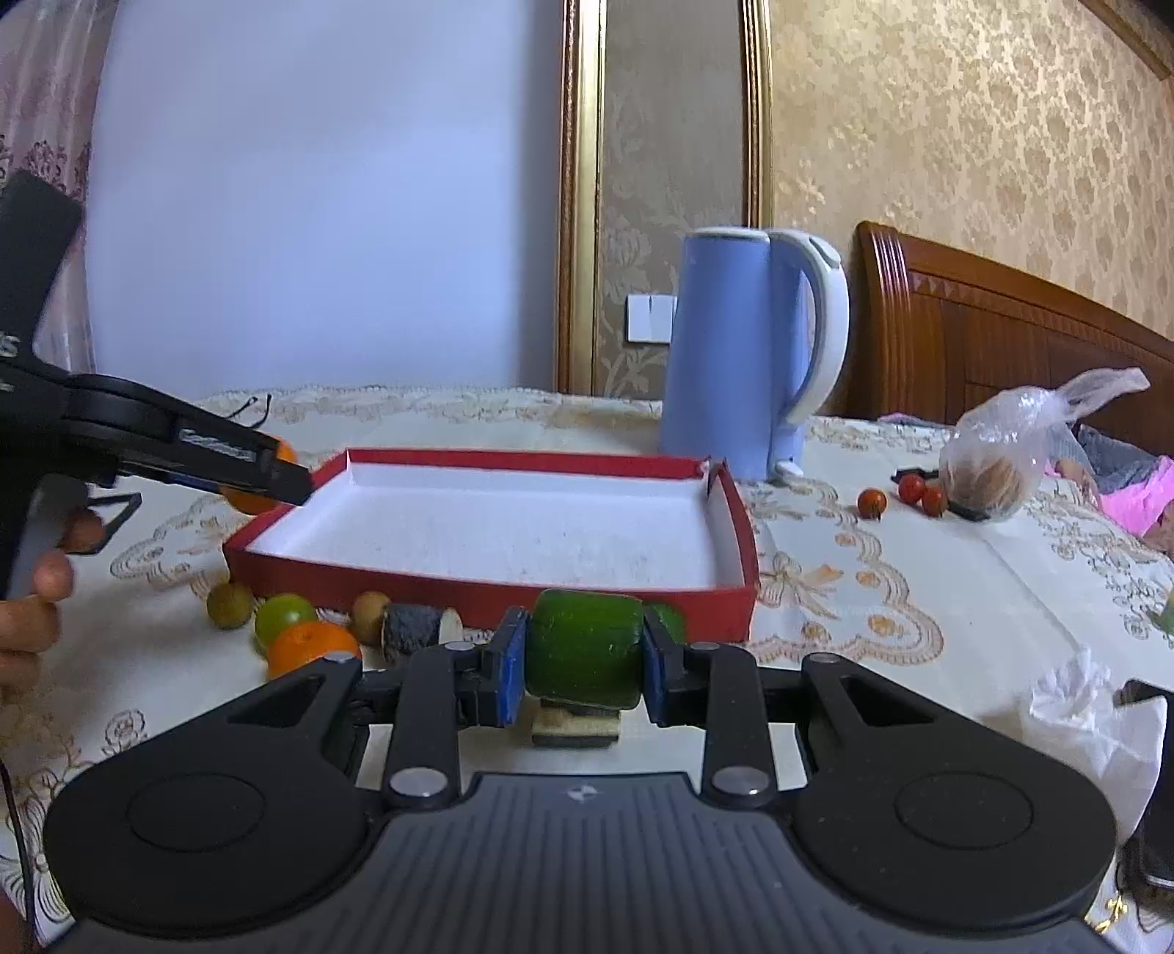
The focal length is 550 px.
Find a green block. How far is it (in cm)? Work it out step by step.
Pixel: (585, 637)
Edges: (580, 704), (590, 592)
Size in the image = √((590 - 580)² + (704 - 592)²) = 112 px
Physical size ≈ 2.8 cm
Distance from the camera = focal length × physical size / size in the image = 550 × 2.8 / 112 = 13.8 cm
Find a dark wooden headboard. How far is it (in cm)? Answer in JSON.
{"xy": [947, 326], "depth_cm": 99.4}
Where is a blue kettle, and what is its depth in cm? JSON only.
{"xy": [743, 389], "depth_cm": 47.6}
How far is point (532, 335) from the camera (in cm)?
109.9
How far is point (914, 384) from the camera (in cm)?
100.1
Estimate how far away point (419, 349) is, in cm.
109.6
